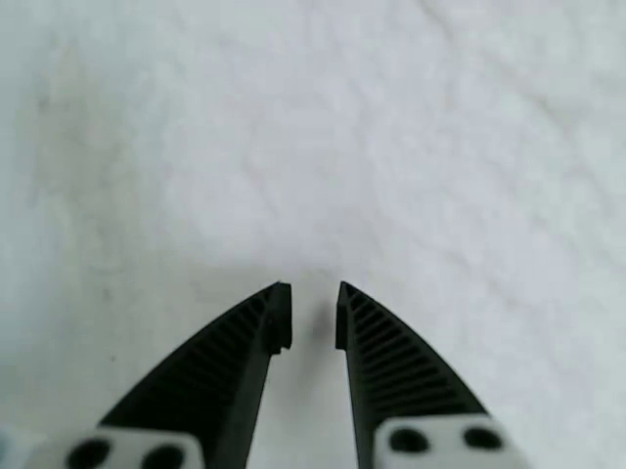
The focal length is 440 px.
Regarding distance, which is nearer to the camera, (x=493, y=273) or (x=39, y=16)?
(x=493, y=273)

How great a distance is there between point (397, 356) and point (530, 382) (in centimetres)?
5.1

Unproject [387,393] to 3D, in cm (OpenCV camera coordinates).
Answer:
(1.5, 3.2, 8.8)

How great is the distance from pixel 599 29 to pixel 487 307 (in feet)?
0.274

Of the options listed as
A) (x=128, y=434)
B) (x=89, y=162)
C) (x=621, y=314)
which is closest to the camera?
(x=128, y=434)

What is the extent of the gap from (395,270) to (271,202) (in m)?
0.044

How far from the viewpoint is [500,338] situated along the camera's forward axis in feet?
0.413

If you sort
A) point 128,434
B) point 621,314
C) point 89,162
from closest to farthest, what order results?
1. point 128,434
2. point 621,314
3. point 89,162

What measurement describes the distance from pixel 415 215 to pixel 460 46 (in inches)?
2.00

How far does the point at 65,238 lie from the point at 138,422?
0.095m

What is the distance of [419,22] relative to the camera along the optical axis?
0.431 feet

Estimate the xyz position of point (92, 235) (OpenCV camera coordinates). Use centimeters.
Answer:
(-7.4, 0.1, 15.0)

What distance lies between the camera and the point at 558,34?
4.90 inches

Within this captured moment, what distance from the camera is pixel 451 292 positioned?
0.421ft

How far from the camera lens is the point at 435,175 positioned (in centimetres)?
13.0

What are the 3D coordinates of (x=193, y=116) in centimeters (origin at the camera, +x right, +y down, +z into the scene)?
(-3.9, -3.8, 14.4)

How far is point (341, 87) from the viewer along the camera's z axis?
0.135 metres

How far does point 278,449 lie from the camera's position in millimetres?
137

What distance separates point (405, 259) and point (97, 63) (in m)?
0.121

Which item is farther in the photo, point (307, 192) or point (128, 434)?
point (307, 192)

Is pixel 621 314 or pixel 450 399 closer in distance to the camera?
pixel 450 399

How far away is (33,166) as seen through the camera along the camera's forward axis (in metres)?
0.154

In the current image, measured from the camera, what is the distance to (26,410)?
15.3cm
